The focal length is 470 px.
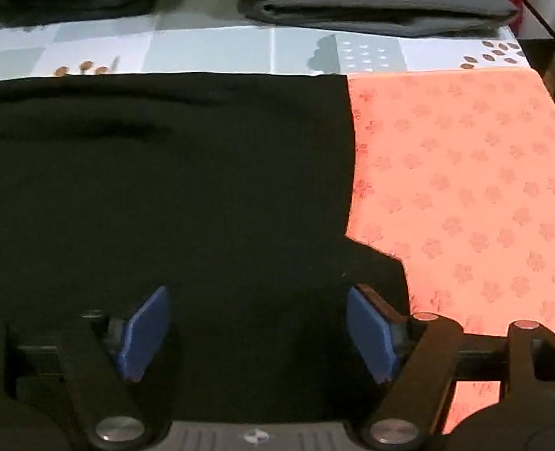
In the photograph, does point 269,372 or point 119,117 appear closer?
point 269,372

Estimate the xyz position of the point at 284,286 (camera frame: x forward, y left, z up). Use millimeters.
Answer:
(211, -3, -28)

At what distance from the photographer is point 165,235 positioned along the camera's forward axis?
0.739 feet

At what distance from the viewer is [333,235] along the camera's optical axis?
0.228 m

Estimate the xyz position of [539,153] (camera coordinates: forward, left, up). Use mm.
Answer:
(267, -171, 43)

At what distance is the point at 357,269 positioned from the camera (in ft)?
0.707

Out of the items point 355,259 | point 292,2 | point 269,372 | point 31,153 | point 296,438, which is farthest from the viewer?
point 292,2

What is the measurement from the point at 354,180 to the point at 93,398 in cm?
21.6

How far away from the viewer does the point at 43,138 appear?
272 millimetres

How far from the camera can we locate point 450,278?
22.6 cm

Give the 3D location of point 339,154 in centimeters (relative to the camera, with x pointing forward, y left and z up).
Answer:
(25.3, -3.4, 3.9)

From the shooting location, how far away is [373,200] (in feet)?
0.830

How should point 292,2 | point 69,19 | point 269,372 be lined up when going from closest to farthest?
point 269,372, point 292,2, point 69,19

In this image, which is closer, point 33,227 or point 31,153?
point 33,227

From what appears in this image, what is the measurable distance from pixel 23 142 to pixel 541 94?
1.207 feet

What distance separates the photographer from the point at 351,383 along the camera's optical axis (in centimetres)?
17.3

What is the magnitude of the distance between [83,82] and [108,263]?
0.144 m

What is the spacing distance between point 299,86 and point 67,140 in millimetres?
152

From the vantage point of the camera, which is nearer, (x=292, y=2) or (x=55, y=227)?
(x=55, y=227)

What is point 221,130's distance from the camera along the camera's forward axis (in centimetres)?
26.6

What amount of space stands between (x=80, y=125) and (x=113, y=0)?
149 millimetres

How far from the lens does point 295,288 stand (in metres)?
0.211

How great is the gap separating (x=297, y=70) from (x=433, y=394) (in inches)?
11.11
